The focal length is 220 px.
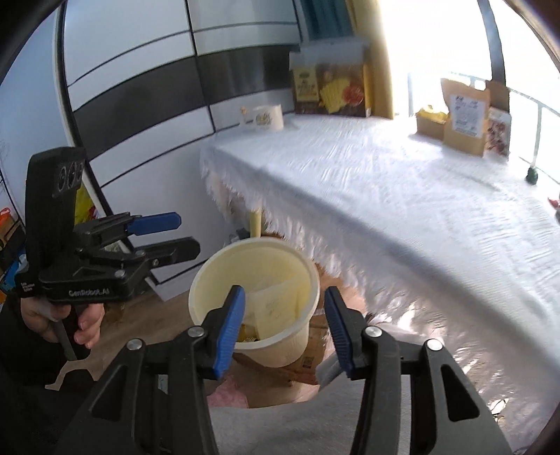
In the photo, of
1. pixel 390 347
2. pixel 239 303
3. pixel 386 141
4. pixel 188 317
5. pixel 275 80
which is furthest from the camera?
pixel 188 317

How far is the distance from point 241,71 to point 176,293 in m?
1.165

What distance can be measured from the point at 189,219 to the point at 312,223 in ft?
2.636

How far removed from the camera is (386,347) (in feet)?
0.209

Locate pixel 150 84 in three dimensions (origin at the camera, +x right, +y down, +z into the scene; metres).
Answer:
(-0.510, -0.569, 0.547)

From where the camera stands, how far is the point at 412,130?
1.694ft

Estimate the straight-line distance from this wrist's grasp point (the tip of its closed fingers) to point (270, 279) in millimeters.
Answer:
334

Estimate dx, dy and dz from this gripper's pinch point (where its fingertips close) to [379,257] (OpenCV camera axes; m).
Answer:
(0.095, -0.012, 0.070)

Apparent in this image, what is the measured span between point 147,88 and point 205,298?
0.791 metres

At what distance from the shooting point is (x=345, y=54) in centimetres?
56.4

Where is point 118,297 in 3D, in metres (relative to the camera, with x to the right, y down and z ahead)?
(-0.102, 0.039, 0.098)

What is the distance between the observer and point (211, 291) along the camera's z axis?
0.407 meters

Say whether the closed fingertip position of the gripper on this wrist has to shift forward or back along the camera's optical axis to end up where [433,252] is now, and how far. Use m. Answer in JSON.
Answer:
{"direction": "forward", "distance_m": 0.031}

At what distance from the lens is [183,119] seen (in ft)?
2.300

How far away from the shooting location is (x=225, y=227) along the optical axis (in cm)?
106.0

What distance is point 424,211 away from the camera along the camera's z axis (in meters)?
0.209

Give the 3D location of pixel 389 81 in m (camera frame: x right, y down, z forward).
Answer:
(0.399, -0.574, 0.585)

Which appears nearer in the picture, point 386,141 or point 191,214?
point 386,141

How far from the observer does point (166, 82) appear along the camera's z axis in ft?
1.907

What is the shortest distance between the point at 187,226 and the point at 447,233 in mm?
992

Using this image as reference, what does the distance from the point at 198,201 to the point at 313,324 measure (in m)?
0.716

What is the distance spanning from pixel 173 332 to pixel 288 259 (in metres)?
0.809

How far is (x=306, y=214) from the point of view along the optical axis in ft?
0.969

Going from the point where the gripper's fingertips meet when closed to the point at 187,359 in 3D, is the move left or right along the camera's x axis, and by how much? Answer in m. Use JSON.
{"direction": "left", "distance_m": 0.034}

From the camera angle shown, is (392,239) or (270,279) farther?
(270,279)

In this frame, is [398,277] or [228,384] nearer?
[398,277]

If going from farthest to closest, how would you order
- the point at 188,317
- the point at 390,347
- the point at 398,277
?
the point at 188,317 → the point at 398,277 → the point at 390,347
